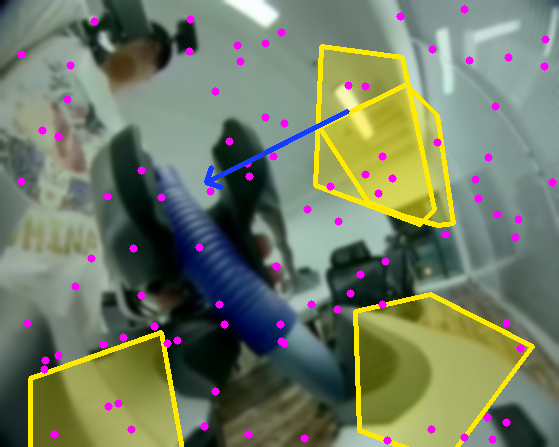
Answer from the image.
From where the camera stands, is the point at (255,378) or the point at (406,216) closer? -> point at (255,378)
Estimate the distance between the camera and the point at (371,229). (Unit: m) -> 3.19
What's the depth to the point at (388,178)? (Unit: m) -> 2.94
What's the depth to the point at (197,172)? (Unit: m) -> 3.20
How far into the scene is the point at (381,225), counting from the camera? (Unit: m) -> 3.04
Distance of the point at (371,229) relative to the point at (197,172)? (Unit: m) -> 4.02
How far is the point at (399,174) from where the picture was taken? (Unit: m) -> 2.78
